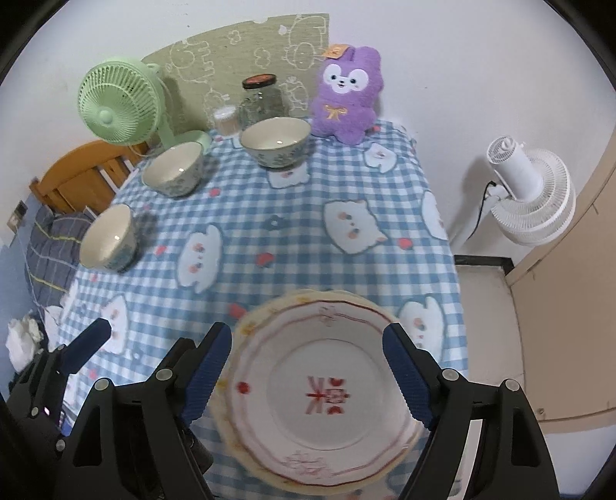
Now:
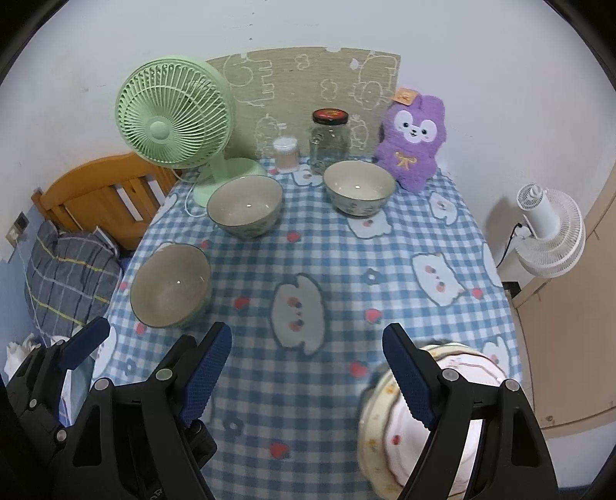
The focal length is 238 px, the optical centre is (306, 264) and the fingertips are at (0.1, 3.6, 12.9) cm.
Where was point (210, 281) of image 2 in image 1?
[137, 233]
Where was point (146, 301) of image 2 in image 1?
[92, 252]
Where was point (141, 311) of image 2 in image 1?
[86, 258]
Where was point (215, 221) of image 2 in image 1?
[145, 183]
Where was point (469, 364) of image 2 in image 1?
[352, 318]
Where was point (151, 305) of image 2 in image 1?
[94, 255]
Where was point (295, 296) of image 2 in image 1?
[200, 243]
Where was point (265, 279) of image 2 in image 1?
[182, 229]
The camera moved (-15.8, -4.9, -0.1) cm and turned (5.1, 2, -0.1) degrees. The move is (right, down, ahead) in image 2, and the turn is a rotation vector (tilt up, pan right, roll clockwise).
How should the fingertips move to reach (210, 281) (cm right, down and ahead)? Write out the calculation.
Match in image 1: (137, 233)
Lens distortion: too large to triangulate
Depth ≈ 27.4 cm
Right of the camera ≈ -11.8 cm
Down from the camera ≈ 2.1 cm
Offset = (right, down, depth) − fingertips = (-11.8, 2.1, 27.4) − (0.1, 3.6, 12.9) = (-11.9, -1.5, 14.5) cm
Between the fingers? no
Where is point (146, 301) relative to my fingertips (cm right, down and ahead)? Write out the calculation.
Match in image 1: (92, 252)
Lens distortion: too large to triangulate
Depth ≈ 27.5 cm
Right of the camera ≈ -22.3 cm
Down from the camera ≈ 5.2 cm
Offset = (right, down, depth) − fingertips = (-22.3, 5.2, 27.5) − (0.1, 3.6, 12.9) = (-22.4, 1.6, 14.6) cm
Between the fingers? no
